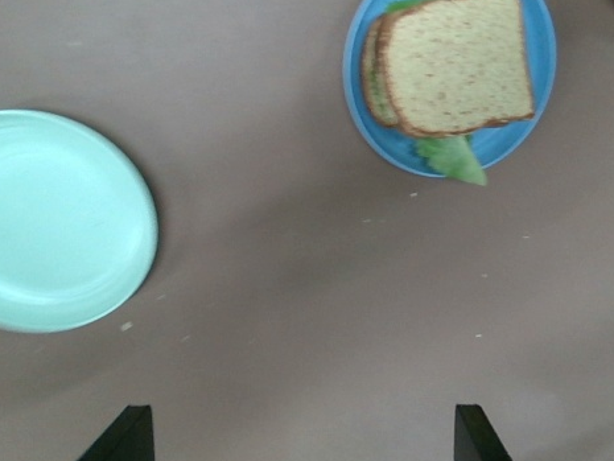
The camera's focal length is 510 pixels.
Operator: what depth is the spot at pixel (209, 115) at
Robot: approx. 461 millimetres
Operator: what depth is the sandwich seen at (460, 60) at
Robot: approx. 415 millimetres
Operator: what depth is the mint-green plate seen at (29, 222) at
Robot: approx. 465 millimetres
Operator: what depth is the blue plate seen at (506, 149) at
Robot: approx. 486 millimetres
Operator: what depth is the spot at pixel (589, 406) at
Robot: approx. 639 millimetres
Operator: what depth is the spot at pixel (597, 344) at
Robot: approx. 608 millimetres
